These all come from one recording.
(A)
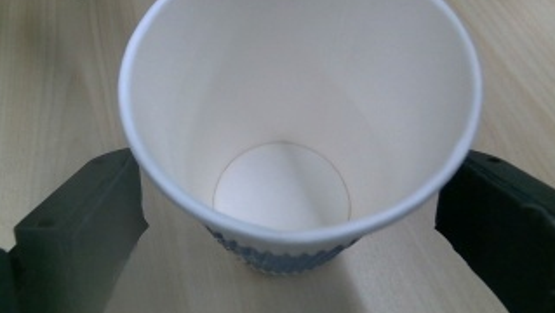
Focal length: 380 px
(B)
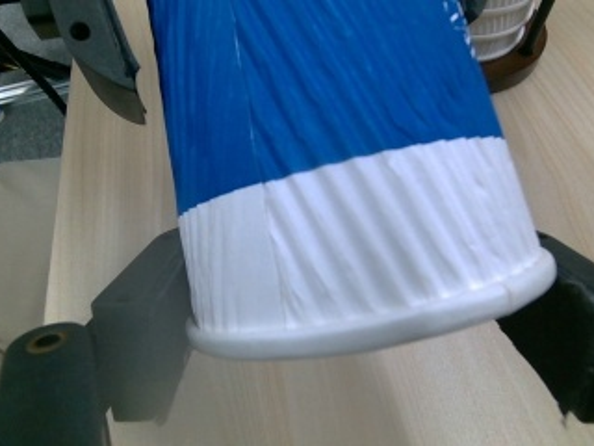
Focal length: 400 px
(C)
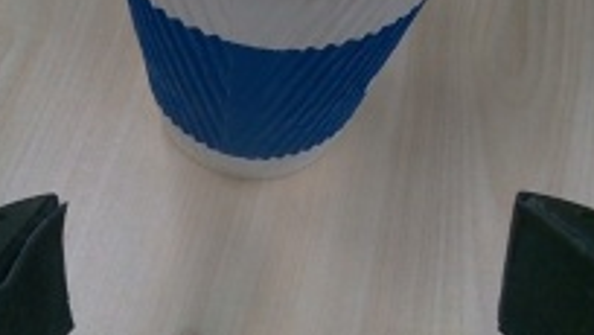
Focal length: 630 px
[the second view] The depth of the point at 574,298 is 68 millimetres.
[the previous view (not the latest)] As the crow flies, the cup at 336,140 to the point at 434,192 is 19 millimetres.
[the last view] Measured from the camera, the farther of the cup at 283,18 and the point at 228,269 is the point at 228,269.
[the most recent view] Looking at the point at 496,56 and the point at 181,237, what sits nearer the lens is the point at 181,237.
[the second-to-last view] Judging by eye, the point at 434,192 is 69 millimetres from the camera.
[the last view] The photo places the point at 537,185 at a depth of 199 millimetres.
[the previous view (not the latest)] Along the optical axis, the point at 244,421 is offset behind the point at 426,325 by 97 millimetres.
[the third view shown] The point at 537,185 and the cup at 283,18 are 119 millimetres apart.
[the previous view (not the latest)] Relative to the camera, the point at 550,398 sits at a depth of 156 millimetres.
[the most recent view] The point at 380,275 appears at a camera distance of 176 millimetres.
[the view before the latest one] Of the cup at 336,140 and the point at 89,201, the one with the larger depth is the point at 89,201.
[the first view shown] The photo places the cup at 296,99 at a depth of 128 millimetres.
